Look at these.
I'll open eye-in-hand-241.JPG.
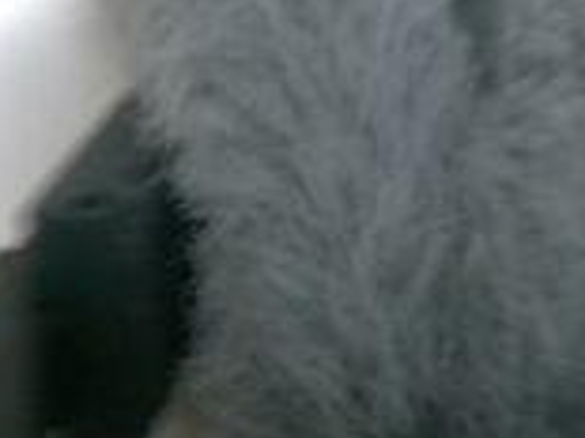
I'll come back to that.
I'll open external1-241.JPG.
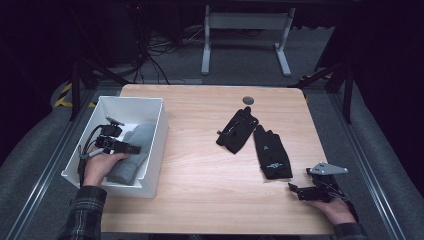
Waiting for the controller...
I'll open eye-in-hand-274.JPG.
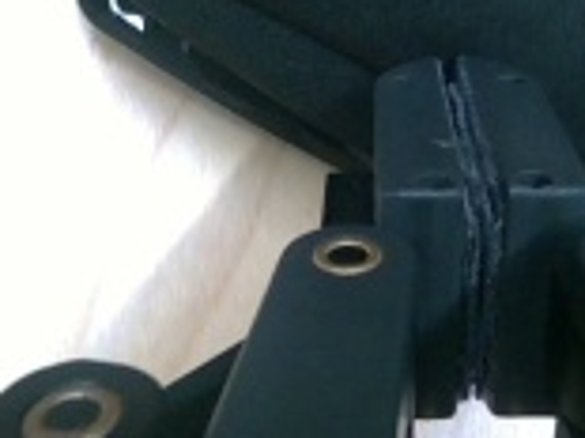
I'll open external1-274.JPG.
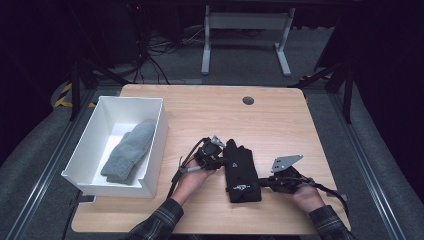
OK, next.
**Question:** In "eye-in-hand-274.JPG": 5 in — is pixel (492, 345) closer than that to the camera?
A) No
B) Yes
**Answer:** B

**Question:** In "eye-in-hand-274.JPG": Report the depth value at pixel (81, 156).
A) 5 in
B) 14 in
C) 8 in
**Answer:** A

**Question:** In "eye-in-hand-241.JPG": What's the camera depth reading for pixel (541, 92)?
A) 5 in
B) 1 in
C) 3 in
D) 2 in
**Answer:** C

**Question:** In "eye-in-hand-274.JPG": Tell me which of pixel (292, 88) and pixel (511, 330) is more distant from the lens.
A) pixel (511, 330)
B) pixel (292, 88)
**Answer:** B

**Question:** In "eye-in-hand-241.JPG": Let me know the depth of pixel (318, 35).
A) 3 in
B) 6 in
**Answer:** A

